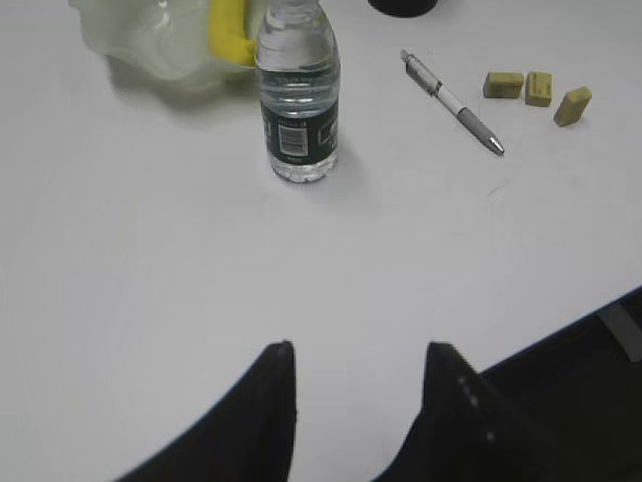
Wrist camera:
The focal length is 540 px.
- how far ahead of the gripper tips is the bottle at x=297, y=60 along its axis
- 26.0 cm
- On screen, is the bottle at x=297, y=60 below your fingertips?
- no
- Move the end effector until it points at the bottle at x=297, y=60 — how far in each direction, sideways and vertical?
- 3.6 cm left; 5.7 cm up
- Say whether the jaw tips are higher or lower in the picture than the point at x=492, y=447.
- higher
